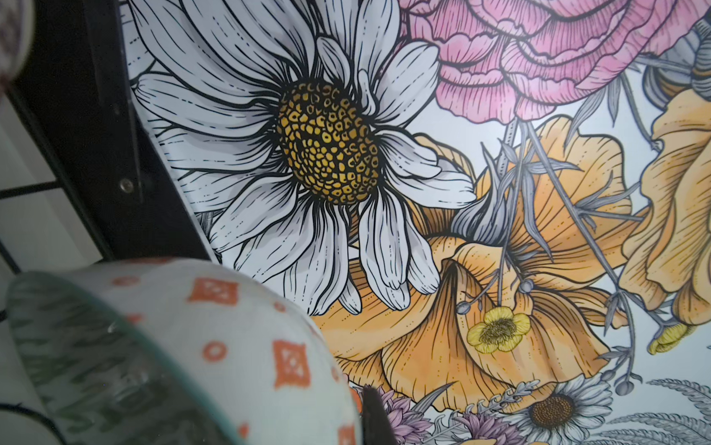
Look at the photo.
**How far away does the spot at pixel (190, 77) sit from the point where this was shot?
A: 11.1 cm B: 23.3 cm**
B

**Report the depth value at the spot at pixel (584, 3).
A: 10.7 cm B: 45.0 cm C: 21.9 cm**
C

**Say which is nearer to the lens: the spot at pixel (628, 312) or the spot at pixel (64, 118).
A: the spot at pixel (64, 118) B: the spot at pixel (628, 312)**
A

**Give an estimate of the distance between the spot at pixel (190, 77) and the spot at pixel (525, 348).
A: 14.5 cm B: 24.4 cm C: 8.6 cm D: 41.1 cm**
D

